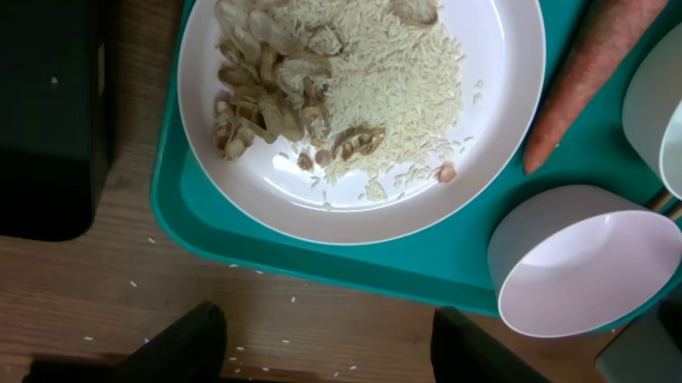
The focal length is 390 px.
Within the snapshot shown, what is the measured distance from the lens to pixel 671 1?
0.21 metres

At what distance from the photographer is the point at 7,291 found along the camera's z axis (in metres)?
0.27

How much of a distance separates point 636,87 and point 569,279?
6.17 inches

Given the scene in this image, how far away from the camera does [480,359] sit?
6.8cm

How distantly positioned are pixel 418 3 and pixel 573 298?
0.827 feet

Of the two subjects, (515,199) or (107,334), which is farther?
(107,334)

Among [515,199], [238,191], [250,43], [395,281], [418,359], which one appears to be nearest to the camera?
[250,43]

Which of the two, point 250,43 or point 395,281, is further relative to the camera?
point 395,281

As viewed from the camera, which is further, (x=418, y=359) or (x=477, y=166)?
(x=418, y=359)

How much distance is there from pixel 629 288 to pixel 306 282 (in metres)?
0.23

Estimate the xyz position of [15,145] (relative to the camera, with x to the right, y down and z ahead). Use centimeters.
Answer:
(-18.3, -2.6, 21.1)

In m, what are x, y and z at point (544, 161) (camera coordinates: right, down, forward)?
(0.124, -0.018, 0.240)

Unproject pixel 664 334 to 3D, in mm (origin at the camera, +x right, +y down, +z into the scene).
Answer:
(289, 128, 356)

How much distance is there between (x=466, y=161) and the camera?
9.62 inches

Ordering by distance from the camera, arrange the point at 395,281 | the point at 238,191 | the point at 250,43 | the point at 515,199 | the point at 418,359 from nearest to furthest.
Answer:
1. the point at 250,43
2. the point at 238,191
3. the point at 515,199
4. the point at 395,281
5. the point at 418,359

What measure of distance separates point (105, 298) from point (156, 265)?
0.176ft

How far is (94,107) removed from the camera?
0.17 metres

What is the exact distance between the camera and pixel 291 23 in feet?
0.59

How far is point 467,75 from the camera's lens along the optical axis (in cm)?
21.4

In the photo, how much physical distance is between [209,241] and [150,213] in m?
0.04

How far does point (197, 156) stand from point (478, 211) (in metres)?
0.19

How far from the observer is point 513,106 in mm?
220

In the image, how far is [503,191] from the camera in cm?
27.0
